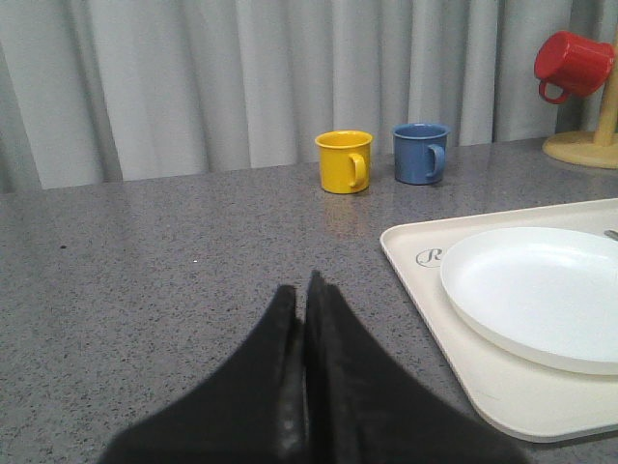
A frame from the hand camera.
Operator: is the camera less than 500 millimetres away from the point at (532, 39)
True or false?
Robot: False
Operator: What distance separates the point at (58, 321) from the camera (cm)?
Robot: 41.0 centimetres
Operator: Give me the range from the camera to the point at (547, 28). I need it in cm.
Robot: 73.2 centimetres
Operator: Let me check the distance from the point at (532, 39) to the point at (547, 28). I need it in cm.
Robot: 2.5 centimetres
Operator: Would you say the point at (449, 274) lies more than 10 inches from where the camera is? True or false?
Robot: True
